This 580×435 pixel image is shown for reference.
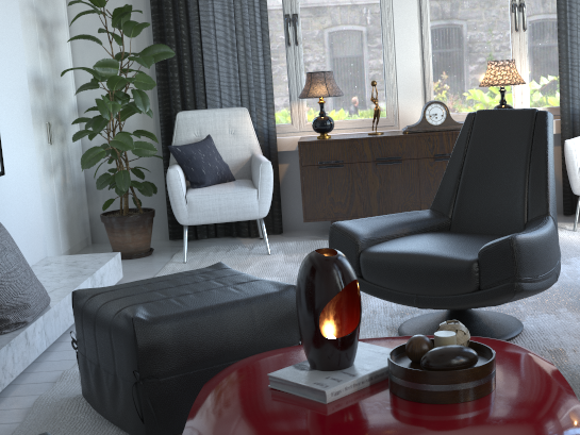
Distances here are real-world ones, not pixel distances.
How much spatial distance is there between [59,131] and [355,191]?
1789 mm

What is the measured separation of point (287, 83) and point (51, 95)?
1.43 m

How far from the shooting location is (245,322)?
2847 mm

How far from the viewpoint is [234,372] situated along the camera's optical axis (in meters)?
2.40

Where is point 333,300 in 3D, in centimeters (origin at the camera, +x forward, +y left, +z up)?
(229, -11, -20)

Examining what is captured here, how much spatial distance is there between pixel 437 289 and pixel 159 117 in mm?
3218

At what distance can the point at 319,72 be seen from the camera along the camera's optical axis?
18.1ft

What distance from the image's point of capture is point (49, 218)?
17.8 feet

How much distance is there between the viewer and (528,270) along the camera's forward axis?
310cm

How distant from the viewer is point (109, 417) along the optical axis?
293 centimetres

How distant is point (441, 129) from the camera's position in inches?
217

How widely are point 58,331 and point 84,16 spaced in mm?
2704

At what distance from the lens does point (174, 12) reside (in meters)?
5.82

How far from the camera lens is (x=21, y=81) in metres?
4.80

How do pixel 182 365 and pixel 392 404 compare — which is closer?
pixel 392 404

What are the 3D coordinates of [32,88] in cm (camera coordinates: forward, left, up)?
(527, 140, 71)

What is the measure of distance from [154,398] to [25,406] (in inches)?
25.9

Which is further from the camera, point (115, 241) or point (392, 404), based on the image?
point (115, 241)

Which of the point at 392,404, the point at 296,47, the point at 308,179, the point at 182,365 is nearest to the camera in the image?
the point at 392,404

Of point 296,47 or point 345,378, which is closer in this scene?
point 345,378

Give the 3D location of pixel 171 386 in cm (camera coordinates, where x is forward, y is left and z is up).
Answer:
(275, 34, -49)

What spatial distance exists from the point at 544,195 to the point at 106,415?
5.83 feet

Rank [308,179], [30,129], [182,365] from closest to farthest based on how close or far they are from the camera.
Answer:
1. [182,365]
2. [30,129]
3. [308,179]
